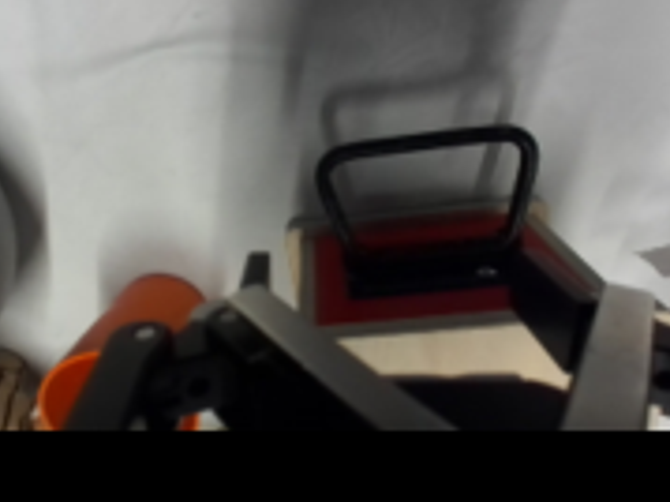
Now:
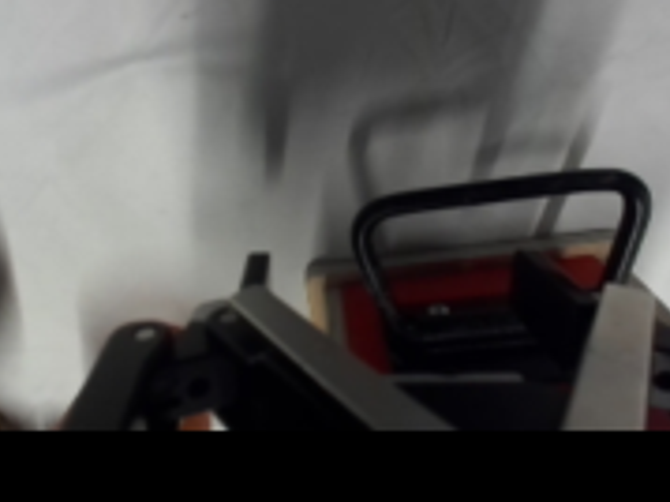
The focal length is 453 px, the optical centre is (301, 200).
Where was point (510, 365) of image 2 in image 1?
[438, 277]
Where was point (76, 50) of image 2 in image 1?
[113, 40]
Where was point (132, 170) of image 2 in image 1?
[150, 136]
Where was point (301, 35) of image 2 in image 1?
[281, 30]
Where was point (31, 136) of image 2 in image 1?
[74, 107]
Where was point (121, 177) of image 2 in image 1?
[141, 142]
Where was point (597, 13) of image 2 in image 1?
[503, 16]
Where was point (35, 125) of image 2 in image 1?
[78, 98]
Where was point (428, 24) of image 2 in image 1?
[377, 23]
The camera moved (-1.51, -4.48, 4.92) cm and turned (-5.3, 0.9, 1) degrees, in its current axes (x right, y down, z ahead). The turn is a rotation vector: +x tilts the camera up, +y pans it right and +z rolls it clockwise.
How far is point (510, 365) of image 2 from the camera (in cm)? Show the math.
Match in image 1: (438, 277)
Lens distortion: small
With the camera's turn undone = (438, 277) rotated by (5.3, -0.9, -1) degrees = (430, 232)
Parallax in y = 232 - 365 = -133 px
Pixels from centre = 232 - 200 = 32 px
Depth = (focal length * move down - pixels from centre * move ahead) / parallax = (453 * (-4.48) - 32 * 4.92) / (-133) = (-2029.44 - 157.44) / (-133) = -2186.88 / (-133) = 16.4 cm
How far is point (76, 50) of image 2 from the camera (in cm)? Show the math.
Match in image 1: (113, 40)
Lens distortion: small
With the camera's turn undone = (113, 40) rotated by (5.3, -0.9, -1) degrees = (94, -7)
Parallax in y = -7 - 50 = -57 px
Pixels from centre = -7 - 200 = -207 px
Depth = (focal length * move down - pixels from centre * move ahead) / parallax = (453 * (-4.48) - (-207) * 4.92) / (-57) = (-2029.44 - (-1018.44)) / (-57) = -1011 / (-57) = 17.7 cm
